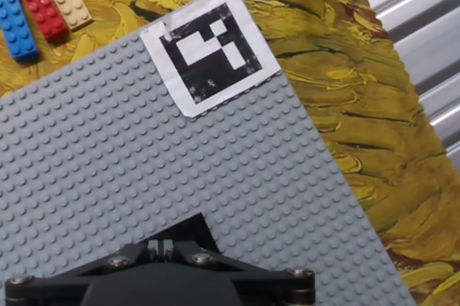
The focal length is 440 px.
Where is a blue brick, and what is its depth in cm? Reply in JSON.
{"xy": [7, 6], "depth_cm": 26.9}
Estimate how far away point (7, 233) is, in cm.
26.2
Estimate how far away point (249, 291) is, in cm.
11.7
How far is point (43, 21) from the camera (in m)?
0.27
